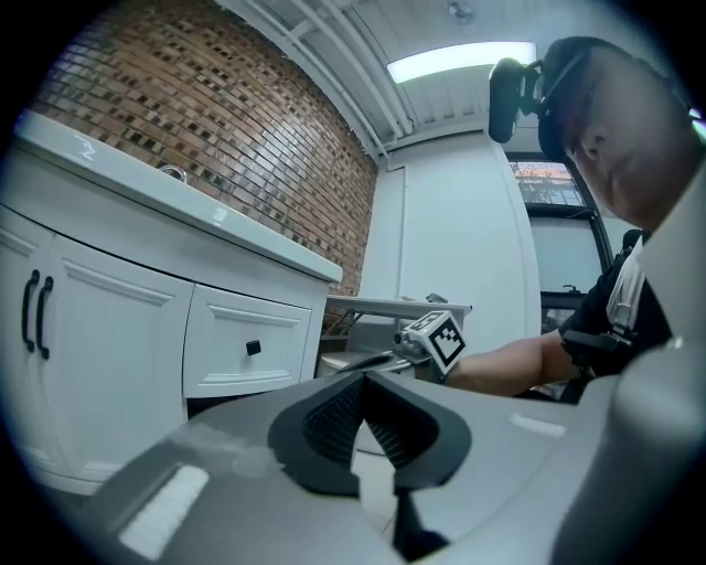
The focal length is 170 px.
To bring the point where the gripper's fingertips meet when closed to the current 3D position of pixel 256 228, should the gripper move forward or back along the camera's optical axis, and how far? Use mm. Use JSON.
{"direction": "forward", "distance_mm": 188}

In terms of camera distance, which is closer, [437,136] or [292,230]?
[292,230]

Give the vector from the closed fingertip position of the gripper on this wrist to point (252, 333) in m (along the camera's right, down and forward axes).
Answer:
(-0.236, 0.059, 0.214)

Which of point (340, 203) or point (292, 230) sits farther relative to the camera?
point (340, 203)

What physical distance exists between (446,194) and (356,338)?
1452 mm

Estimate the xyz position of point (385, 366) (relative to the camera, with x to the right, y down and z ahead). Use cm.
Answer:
(4.0, 11.3, 20.7)

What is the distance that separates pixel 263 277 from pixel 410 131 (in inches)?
86.50

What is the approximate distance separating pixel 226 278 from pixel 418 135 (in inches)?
88.40

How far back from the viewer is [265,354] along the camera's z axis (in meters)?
0.346

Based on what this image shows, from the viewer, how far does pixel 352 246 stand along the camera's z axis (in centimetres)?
140.6

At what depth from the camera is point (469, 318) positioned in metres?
0.974

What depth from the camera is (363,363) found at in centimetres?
25.4

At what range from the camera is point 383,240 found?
1.486m

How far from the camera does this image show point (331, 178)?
3.865 feet

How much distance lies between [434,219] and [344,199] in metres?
0.772

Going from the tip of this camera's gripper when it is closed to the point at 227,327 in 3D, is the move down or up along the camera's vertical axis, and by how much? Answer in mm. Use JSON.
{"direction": "down", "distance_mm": 36}

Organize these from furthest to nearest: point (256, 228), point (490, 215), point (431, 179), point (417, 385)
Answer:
point (431, 179)
point (490, 215)
point (256, 228)
point (417, 385)

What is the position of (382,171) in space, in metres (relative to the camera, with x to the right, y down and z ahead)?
(0.312, -1.316, 1.746)

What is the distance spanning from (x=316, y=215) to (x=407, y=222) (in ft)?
2.643

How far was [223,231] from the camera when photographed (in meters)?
0.248

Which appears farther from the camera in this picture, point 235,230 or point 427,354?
point 235,230

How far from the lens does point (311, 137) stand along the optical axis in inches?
38.56

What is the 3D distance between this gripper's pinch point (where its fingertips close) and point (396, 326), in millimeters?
1116

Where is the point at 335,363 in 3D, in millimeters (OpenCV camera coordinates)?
(-92, 373, 719)

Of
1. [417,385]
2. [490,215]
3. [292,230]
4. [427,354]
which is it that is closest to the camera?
[417,385]

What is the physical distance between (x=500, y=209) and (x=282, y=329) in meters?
1.602

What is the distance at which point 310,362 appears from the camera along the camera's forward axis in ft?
1.487
